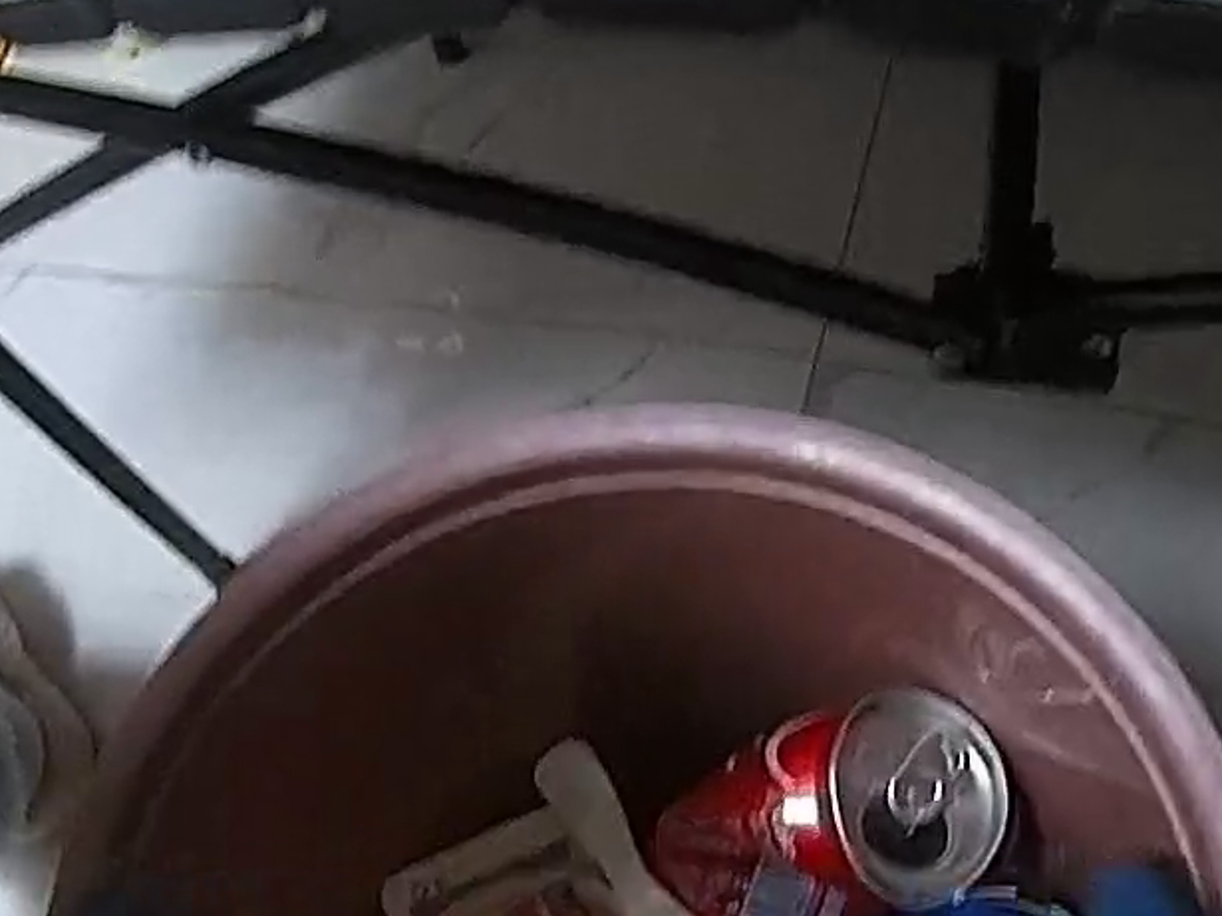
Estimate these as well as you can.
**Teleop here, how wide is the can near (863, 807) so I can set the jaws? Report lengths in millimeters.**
Something like 53 mm.

